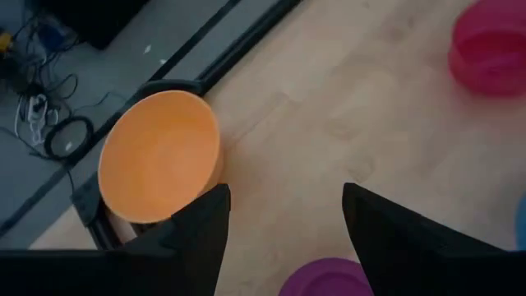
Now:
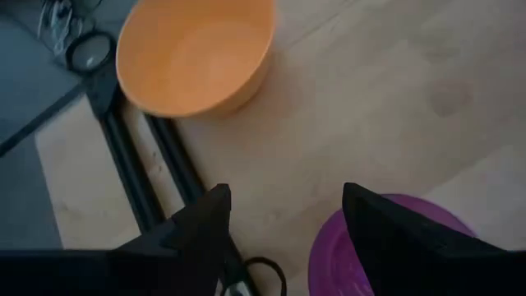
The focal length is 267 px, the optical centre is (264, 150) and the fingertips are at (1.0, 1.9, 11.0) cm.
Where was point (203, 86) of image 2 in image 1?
[176, 187]
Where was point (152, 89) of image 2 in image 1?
[132, 200]
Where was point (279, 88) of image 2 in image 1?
[235, 178]
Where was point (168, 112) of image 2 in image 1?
[150, 220]
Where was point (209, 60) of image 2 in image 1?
[176, 164]
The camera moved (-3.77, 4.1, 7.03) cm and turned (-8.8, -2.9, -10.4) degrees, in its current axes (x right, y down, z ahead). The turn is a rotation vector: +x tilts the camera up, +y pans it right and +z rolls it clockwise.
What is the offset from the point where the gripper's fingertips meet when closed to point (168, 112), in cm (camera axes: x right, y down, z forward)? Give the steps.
Same point in image 1: (150, 220)
Lens distortion: small
Without the rotation = (150, 220) rotated by (8.8, 2.9, 10.4) degrees = (161, 157)
Shift in y = 157 - 112 = 45 px
Pixels from centre = 157 - 150 = 7 px
Depth = (focal length × move down - pixels from centre × move ahead) / shift = (267 × 4.1 - 7 × 7.03) / 45 = (1094.7 - 49.21) / 45 = 1045.49 / 45 = 23.2 cm
Right of the camera = (x - centre x) × depth / focal length = (168 - 264) × 23.2 / 267 = -8.3 cm
Down from the camera = (y - centre y) × depth / focal length = (112 - 150) × 23.2 / 267 = -3.3 cm
From the fingertips = (right, down, depth) - fingertips = (-8.3, -3.3, 23.2) - (1.0, 1.9, 11.0) = (-9.3, -5.2, 12.2) cm
If I closed now, would that point be between the fingertips? no
